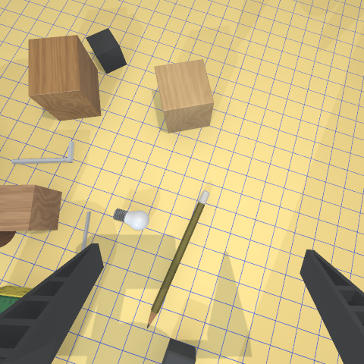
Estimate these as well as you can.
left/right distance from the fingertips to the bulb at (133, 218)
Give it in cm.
left 6.8
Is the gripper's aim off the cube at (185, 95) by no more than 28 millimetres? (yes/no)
no
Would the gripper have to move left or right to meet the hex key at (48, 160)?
left
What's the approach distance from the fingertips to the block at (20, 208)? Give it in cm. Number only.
7.9
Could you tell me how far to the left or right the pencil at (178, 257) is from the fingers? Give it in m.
left 0.024
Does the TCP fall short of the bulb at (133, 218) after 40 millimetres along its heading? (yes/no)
yes
